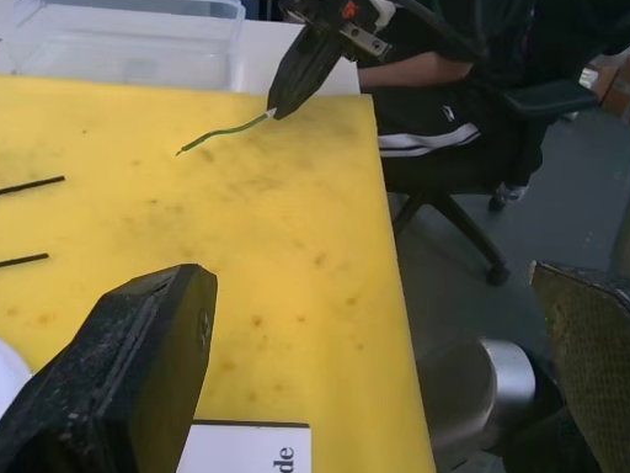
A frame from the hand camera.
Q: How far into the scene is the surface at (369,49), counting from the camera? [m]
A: Around 0.343 m
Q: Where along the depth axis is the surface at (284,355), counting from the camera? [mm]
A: Around 241 mm
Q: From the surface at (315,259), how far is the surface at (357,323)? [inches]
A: Around 2.0 in
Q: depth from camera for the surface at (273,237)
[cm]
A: Around 30.3 cm
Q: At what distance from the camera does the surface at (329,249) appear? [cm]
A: Around 30.0 cm
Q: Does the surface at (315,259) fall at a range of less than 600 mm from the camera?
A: Yep
